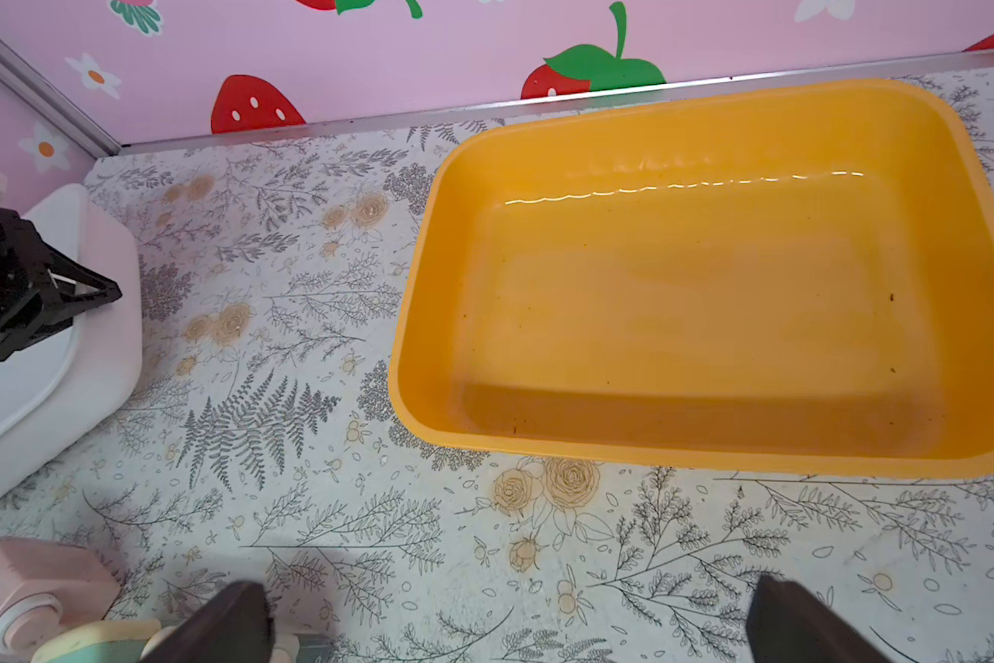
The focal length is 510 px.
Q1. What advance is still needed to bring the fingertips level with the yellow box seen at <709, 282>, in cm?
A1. 29.6cm.

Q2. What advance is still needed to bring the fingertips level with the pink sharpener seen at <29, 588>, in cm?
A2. 17.0cm.

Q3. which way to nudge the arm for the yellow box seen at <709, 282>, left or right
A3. Right.

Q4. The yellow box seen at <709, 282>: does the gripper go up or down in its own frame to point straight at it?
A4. Down.

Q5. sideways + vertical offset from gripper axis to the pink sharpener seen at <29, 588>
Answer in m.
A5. 0.327m left, 0.216m down.

